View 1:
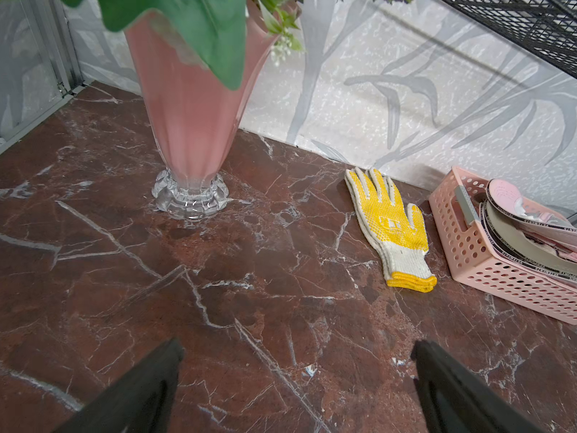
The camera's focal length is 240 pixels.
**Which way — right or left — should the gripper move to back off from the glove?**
Left

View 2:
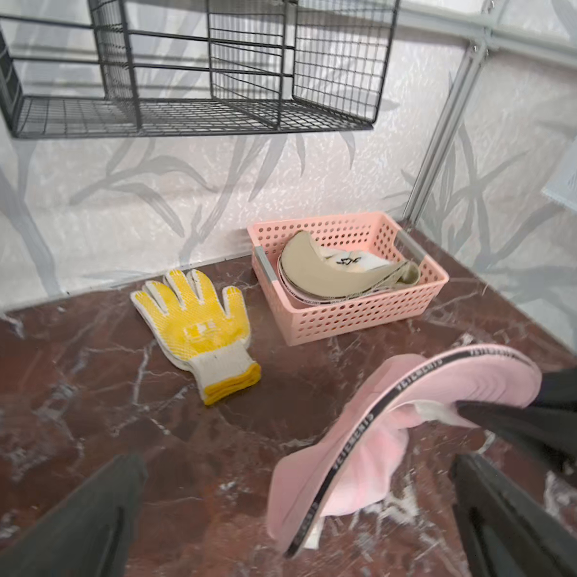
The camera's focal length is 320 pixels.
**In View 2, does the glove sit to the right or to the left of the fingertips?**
Left

